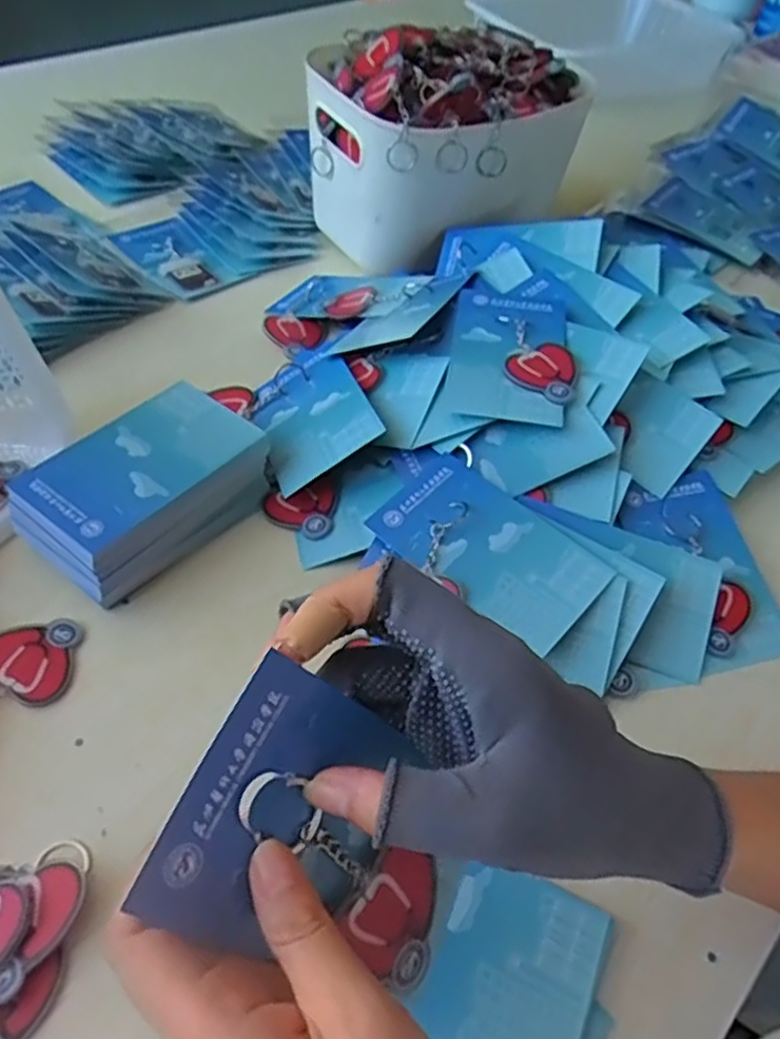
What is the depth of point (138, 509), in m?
0.43
